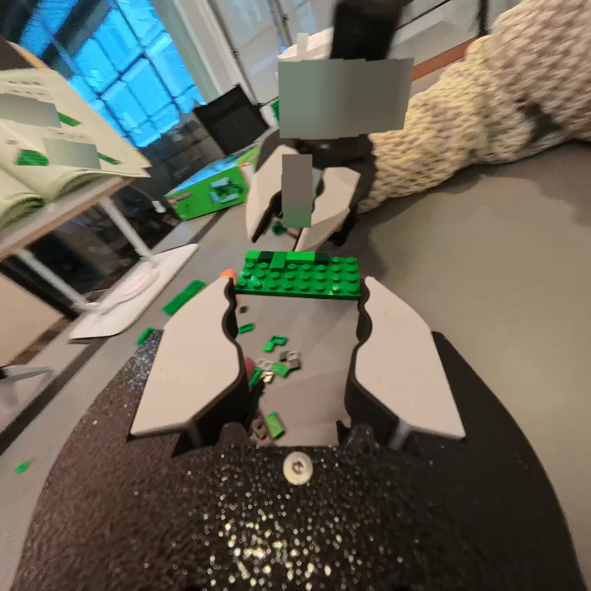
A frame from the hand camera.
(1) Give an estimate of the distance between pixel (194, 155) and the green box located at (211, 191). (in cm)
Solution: About 394.7 centimeters apart.
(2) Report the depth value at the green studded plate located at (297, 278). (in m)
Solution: 0.132 meters, roughly.
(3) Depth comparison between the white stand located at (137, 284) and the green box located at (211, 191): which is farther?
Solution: The green box is farther.
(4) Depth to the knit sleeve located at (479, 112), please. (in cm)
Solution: About 25.5 centimeters from the camera.
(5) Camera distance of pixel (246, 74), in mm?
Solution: Looks like 3585 millimeters.
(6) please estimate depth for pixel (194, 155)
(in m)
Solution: About 3.783 meters from the camera.
